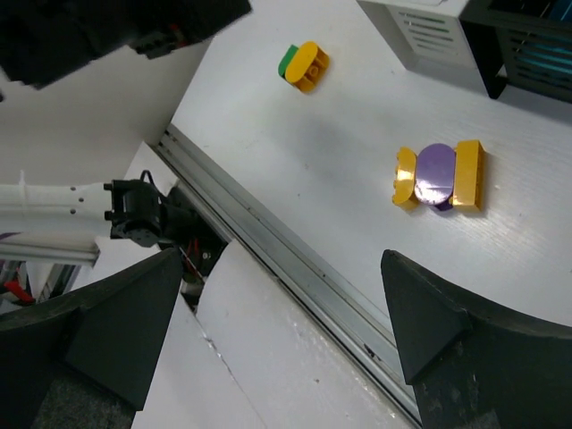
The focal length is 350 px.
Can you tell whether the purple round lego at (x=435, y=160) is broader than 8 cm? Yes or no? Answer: No.
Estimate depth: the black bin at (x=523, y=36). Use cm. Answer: 24.1 cm.
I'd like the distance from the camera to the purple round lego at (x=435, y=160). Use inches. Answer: 13.5 in.
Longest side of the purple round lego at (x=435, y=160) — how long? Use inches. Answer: 2.5 in.
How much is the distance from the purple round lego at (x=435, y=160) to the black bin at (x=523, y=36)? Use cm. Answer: 12.7 cm.
